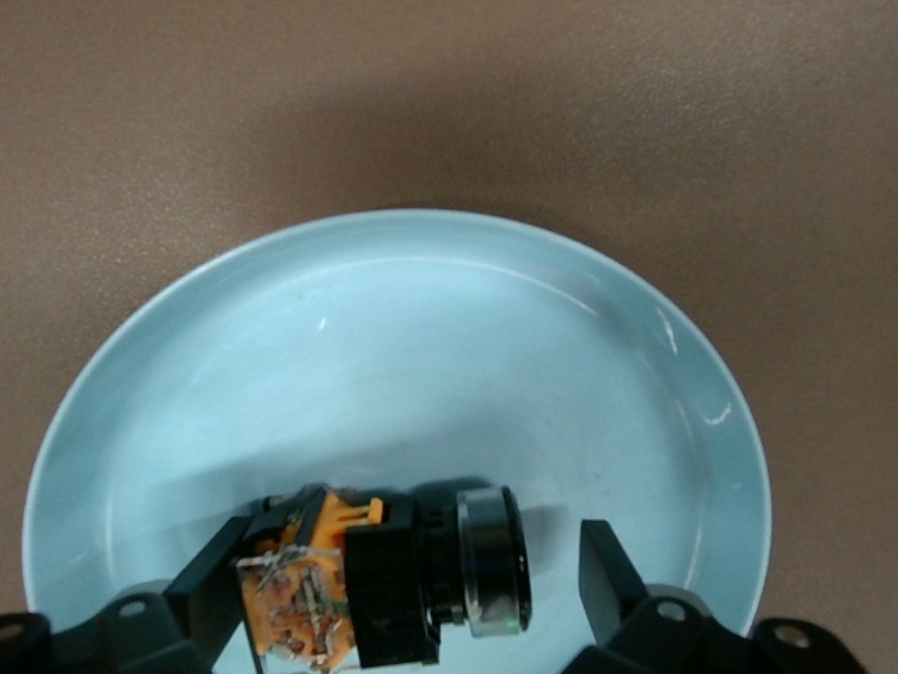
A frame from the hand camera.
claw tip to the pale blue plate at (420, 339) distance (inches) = 2.8
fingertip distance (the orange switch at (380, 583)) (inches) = 1.7
